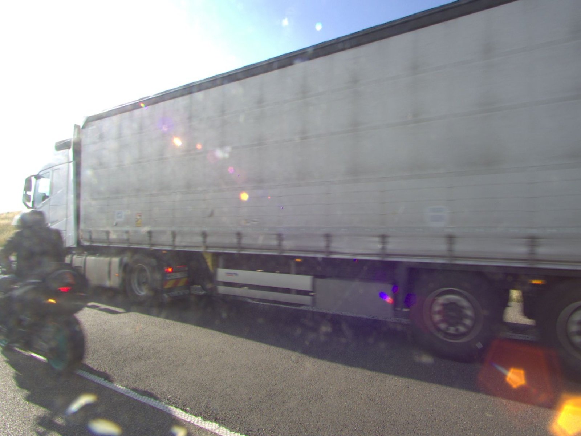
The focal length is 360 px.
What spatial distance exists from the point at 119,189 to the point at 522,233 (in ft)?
23.4

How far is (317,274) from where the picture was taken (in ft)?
17.3

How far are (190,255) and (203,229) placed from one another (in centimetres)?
155

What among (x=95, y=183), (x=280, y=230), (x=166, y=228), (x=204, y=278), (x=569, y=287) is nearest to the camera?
(x=569, y=287)

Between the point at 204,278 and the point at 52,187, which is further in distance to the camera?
the point at 52,187

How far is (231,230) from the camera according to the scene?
18.9 feet

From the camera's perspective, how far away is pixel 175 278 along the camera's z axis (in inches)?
256

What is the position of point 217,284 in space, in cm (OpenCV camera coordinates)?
(-143, 125, 705)

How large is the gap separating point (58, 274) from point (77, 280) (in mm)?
331

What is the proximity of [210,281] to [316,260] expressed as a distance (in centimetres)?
394

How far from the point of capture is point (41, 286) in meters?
3.71

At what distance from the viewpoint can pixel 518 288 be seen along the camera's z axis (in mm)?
3767

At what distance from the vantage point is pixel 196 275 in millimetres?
7014

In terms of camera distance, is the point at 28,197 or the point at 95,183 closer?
the point at 95,183

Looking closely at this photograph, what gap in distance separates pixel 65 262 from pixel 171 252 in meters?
4.22

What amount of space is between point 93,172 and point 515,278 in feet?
27.0

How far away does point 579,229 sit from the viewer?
10.7ft

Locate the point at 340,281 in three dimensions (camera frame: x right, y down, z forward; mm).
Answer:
(868, 1048, 6050)

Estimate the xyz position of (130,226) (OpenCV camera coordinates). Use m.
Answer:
(-3.23, 0.18, 7.39)

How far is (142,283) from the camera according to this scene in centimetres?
710

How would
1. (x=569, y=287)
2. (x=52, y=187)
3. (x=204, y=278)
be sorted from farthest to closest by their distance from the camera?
(x=52, y=187)
(x=204, y=278)
(x=569, y=287)

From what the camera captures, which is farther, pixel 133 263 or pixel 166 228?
pixel 133 263

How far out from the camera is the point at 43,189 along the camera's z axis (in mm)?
9774
